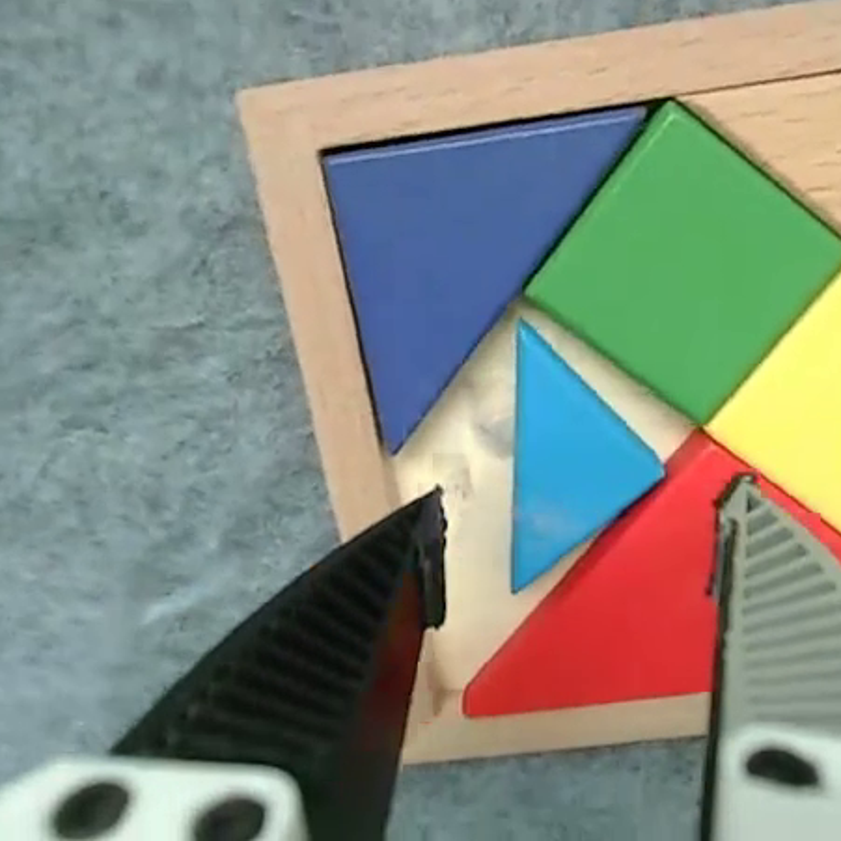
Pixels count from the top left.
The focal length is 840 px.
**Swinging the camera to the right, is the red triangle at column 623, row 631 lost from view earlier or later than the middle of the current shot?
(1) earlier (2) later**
2

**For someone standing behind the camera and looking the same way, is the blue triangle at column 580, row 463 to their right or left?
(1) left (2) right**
2

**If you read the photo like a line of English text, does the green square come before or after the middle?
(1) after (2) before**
1

